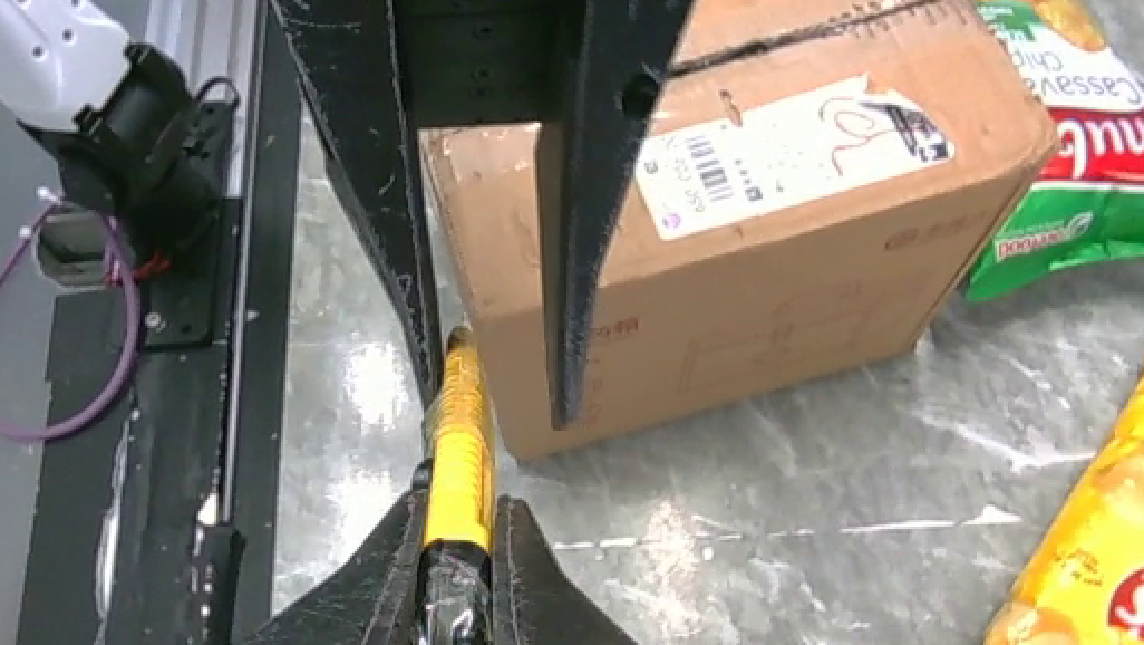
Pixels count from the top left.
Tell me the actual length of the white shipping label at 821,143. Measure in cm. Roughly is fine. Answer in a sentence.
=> I'd guess 13 centimeters.
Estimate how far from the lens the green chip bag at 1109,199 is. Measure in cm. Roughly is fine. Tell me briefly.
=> About 47 centimeters from the camera.
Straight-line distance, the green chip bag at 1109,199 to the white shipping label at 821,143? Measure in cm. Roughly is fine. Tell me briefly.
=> approx 22 centimeters
